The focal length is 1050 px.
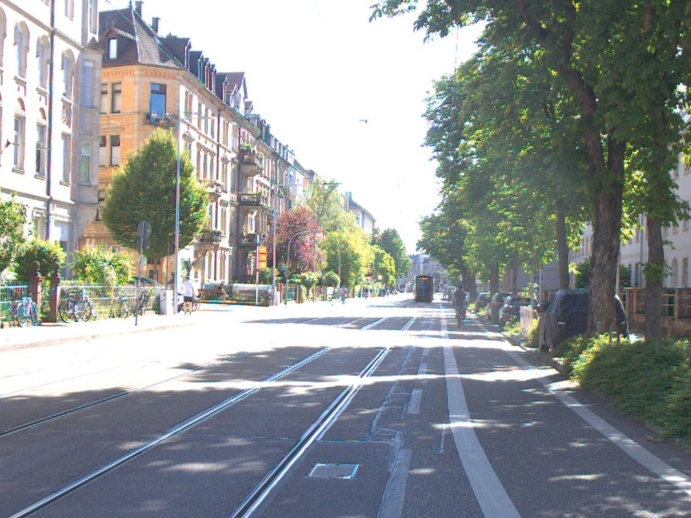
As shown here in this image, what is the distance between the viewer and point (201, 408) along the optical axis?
40.9 ft

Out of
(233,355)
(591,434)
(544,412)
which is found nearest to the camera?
(591,434)

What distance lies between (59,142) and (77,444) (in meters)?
42.9

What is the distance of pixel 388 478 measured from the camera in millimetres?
8179

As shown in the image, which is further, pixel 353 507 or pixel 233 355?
pixel 233 355

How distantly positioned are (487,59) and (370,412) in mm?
24576

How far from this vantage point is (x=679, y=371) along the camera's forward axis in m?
13.2

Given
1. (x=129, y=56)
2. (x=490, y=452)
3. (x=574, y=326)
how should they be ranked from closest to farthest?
(x=490, y=452)
(x=574, y=326)
(x=129, y=56)

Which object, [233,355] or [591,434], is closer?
[591,434]

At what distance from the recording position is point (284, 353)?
2204 cm

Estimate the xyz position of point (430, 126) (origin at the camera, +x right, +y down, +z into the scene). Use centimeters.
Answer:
(513, -755, 6278)

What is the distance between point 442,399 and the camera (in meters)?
13.8

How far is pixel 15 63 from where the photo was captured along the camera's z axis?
45385 mm

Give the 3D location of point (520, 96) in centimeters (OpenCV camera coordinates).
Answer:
(507, -448, 3032)

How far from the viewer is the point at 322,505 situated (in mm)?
7147

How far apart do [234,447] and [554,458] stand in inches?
115

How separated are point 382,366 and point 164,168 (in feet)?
133

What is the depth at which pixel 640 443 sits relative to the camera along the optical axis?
1038cm

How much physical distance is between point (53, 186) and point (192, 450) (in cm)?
4222

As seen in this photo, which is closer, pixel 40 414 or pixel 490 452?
pixel 490 452

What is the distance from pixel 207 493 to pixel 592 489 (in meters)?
2.89

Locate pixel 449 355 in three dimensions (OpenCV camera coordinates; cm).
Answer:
(228, 201, 2272)

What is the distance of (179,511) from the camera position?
6.91m
